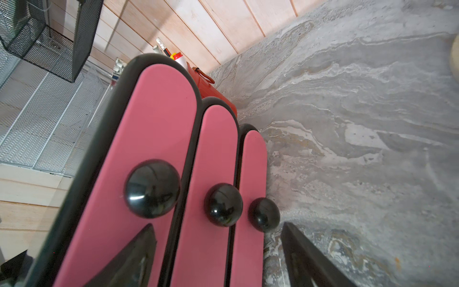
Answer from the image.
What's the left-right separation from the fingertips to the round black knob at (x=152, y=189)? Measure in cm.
3.4 centimeters left.
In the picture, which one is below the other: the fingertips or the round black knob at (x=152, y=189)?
The fingertips.
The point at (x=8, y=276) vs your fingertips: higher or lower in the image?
Lower.
